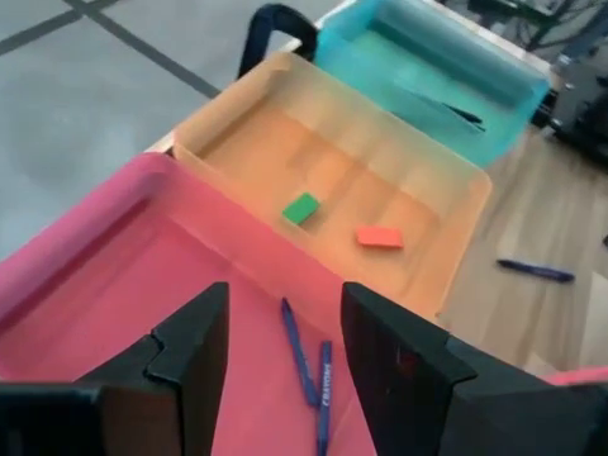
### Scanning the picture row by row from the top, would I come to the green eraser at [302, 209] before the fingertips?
Yes.

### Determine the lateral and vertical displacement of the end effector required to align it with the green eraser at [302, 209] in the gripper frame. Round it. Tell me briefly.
It's 3 centimeters to the right and 6 centimeters down.

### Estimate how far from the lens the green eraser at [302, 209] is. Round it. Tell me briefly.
Approximately 39 centimeters.

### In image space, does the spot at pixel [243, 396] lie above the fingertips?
No.

